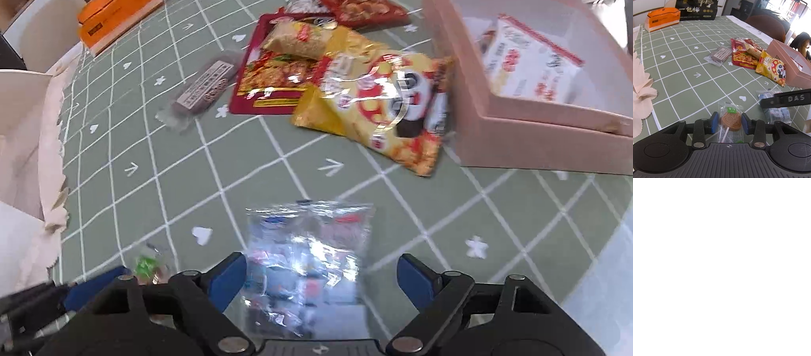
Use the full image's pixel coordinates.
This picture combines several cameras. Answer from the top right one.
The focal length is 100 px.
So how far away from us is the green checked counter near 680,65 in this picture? The camera is 0.220 meters from the green checked counter near 680,65.
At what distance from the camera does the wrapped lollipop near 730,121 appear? Roughly 0.139 meters from the viewpoint.
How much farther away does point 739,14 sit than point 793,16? Something like 0.491 meters.
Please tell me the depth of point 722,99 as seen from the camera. 0.193 meters.
